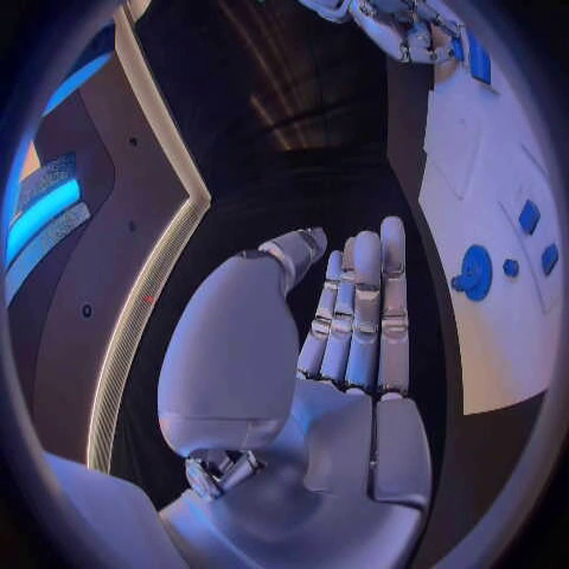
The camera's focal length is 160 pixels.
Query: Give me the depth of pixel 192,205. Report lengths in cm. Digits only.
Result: 142.0
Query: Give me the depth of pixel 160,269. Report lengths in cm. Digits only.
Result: 120.8
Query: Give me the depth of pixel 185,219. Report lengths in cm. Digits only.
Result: 136.9
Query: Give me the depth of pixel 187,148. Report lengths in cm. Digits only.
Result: 134.7
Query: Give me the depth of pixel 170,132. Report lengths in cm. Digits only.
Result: 114.4
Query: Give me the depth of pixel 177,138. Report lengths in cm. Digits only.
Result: 123.5
